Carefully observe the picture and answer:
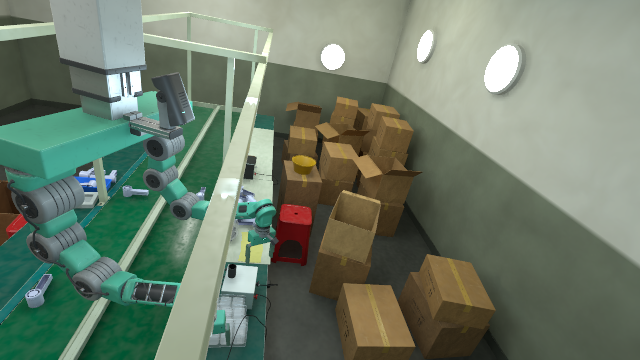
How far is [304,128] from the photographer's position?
180.33 inches

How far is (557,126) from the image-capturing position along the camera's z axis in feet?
7.100

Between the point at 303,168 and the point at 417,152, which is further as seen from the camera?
the point at 417,152

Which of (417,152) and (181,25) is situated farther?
(181,25)

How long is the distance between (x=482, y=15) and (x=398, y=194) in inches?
77.05

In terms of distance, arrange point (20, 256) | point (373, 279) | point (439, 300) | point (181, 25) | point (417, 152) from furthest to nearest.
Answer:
1. point (181, 25)
2. point (417, 152)
3. point (373, 279)
4. point (439, 300)
5. point (20, 256)

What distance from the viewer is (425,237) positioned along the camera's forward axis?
143.41 inches

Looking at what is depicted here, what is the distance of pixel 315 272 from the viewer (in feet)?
8.382

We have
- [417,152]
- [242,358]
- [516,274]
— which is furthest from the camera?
[417,152]

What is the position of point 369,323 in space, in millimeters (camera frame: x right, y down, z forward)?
(339, 984, 2146)

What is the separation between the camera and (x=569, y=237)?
1.997 meters

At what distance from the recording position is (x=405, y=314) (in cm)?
261.7

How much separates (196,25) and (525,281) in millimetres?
5116

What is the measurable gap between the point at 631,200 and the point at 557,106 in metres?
0.794

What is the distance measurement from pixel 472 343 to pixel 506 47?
2394mm

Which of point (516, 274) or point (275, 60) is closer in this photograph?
point (516, 274)

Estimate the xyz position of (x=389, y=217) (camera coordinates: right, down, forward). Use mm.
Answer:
(770, 415, 3468)

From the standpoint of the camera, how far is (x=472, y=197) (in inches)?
115.74

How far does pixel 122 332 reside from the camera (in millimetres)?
1330

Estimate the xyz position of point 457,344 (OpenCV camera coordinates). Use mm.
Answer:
(1010, 1208, 2299)

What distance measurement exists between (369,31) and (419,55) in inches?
47.20

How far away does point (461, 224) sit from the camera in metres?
3.053

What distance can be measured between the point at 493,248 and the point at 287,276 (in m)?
1.769
